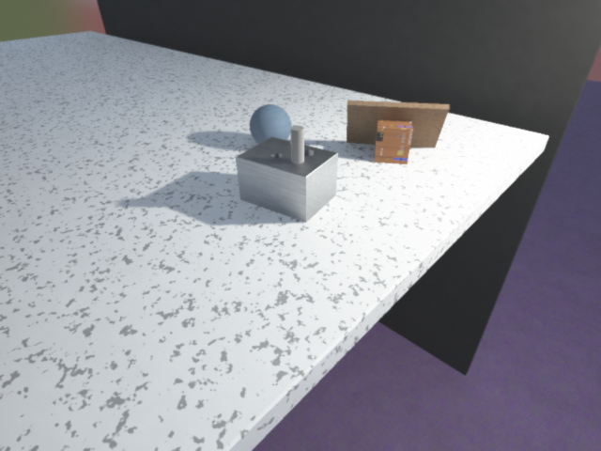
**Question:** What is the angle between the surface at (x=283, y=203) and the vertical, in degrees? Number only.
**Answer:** 0

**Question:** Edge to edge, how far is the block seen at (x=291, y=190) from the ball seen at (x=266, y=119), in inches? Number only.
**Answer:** 3

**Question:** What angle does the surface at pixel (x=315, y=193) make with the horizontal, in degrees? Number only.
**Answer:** 90

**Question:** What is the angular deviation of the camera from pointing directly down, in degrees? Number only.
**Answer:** 55

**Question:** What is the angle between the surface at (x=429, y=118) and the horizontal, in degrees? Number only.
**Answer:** 60

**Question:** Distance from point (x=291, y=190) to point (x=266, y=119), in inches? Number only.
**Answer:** 8

